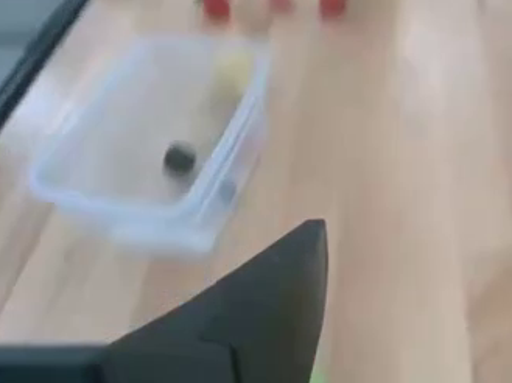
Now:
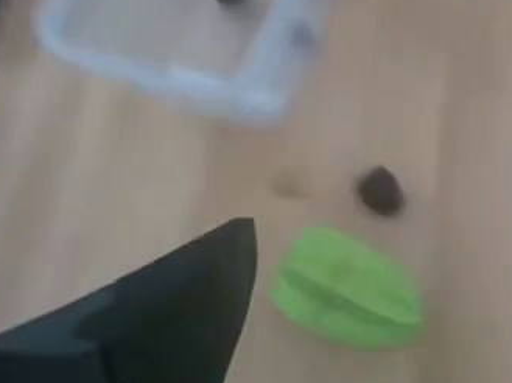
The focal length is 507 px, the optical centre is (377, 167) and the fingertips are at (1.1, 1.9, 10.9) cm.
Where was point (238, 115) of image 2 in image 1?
[175, 249]
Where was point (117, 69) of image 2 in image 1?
[86, 202]
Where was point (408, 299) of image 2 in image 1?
out of view
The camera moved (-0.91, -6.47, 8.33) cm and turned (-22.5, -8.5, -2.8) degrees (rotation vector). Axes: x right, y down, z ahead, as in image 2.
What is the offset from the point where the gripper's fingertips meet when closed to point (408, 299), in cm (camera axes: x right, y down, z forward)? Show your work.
Same point in image 1: out of view, so can't triangulate
Depth by eye: about 24.7 cm
Right of the camera = (x - centre x) * depth / focal length = (408 - 377) * 24.7 / 507 = 1.5 cm
Down from the camera = (y - centre y) * depth / focal length = (299 - 167) * 24.7 / 507 = 6.4 cm
Offset = (right, down, depth) - fingertips = (1.5, 6.4, 24.7) - (1.1, 1.9, 10.9) = (0.4, 4.5, 13.8) cm
Between the fingers? no
